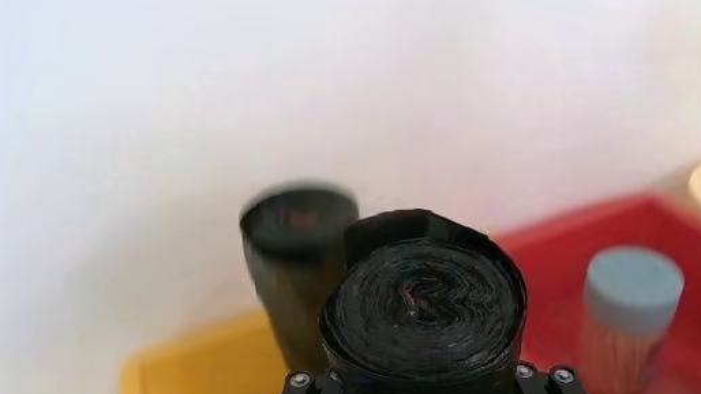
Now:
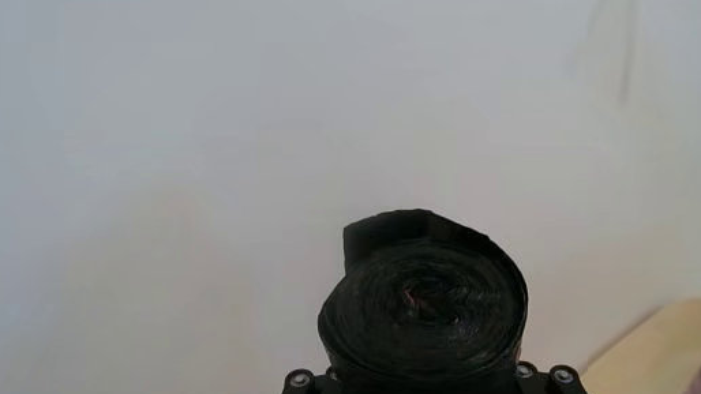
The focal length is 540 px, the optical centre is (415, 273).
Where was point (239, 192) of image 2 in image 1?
out of view
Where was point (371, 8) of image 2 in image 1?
out of view
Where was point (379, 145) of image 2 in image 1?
out of view
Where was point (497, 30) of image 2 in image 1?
out of view
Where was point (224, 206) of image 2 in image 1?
out of view
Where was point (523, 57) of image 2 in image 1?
out of view
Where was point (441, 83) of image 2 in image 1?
out of view
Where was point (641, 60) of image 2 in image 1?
out of view
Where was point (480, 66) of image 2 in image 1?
out of view
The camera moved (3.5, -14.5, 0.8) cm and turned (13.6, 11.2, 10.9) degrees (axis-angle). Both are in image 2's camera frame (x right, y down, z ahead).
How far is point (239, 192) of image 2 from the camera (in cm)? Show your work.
In image 1: out of view, so can't triangulate
Depth by eye ≈ 28.9 cm
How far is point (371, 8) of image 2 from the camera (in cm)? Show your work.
In image 1: out of view, so can't triangulate
Depth by eye ≈ 29.9 cm
